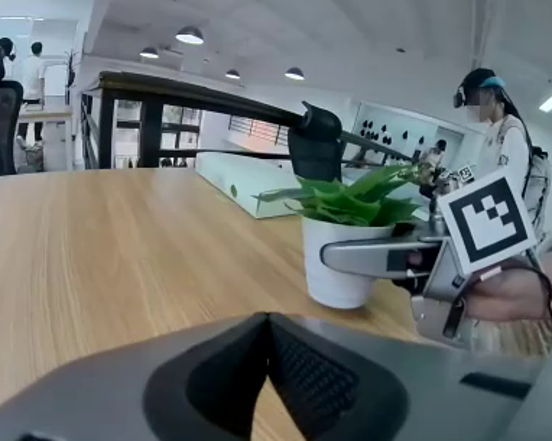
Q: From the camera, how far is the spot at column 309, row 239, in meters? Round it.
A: 0.23 m
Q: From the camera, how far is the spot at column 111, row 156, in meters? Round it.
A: 0.55 m
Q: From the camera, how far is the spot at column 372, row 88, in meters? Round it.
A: 4.74 m
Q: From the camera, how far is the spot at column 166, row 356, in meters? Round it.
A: 0.06 m
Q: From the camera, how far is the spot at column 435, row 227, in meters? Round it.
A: 0.17 m
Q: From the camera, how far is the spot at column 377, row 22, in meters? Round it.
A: 3.11 m
